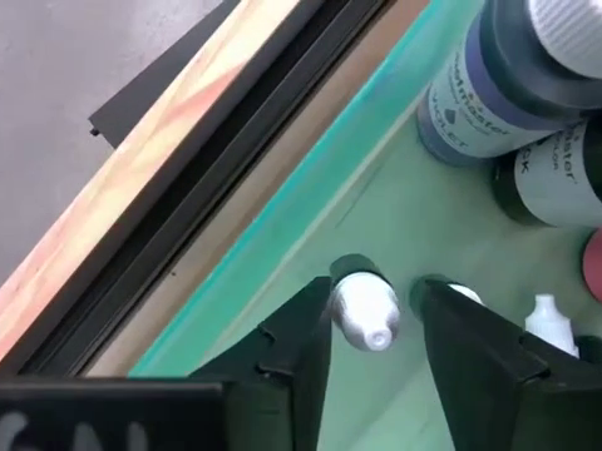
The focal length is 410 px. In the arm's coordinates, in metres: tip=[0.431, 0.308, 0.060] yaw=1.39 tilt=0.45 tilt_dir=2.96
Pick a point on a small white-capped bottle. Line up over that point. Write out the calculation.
Small white-capped bottle: pixel (364, 311)
Where the gripper would land: (385, 299)
Gap right in the image ≈ -0.006 m
Gap up in the image ≈ -0.002 m
Image right, in the arm's axes = (cos(yaw), sin(yaw)) = (cos(1.39), sin(1.39)) = (0.180, 0.984)
Image up, in the arm's axes = (-sin(yaw), cos(yaw)) = (-0.984, 0.180)
Move = gap right · image right + gap up · image up = -0.006 · (0.180, 0.984) + (-0.002) · (-0.984, 0.180) = (0.001, -0.006) m
New position = tip + move = (0.431, 0.308) + (0.001, -0.006) = (0.432, 0.302) m
Distance to move = √(0.001² + (-0.006)²) = 0.006 m
Lined up before the move (within 0.02 m)? 0.006 < 0.02, so yes
